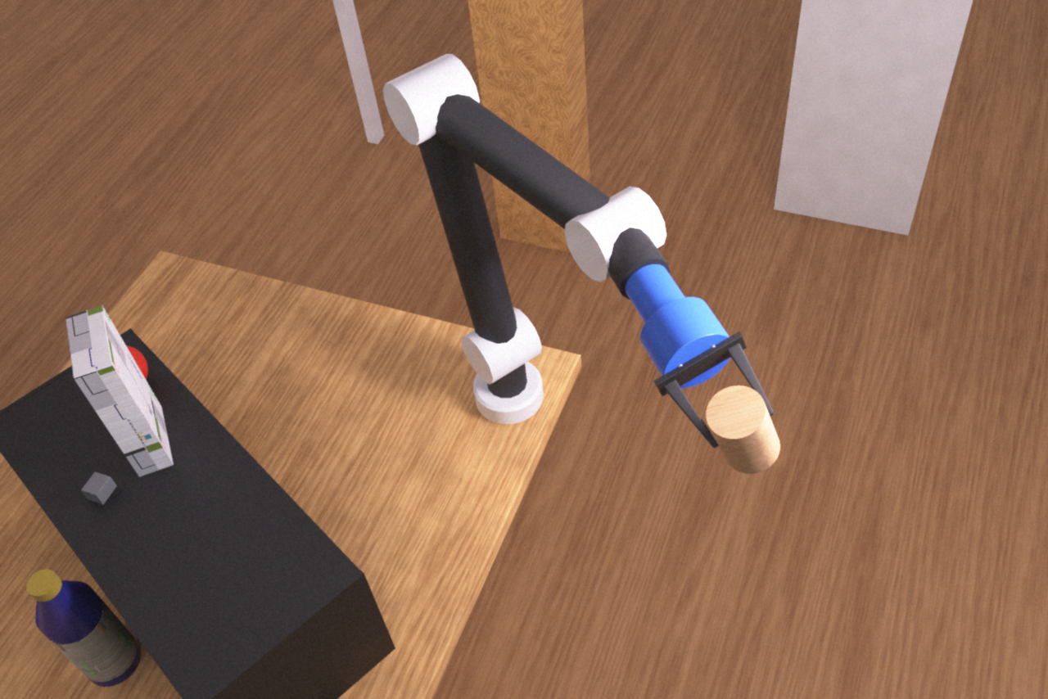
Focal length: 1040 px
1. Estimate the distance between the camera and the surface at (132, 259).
2668 mm
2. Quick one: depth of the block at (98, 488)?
1125 mm
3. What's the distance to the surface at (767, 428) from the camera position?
870 mm
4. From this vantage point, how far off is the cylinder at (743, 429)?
858 mm
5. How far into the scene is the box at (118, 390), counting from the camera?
1051 mm
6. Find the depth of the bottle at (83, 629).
1098 mm
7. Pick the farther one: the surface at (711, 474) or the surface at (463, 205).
the surface at (711, 474)
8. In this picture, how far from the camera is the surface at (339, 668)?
1124 mm
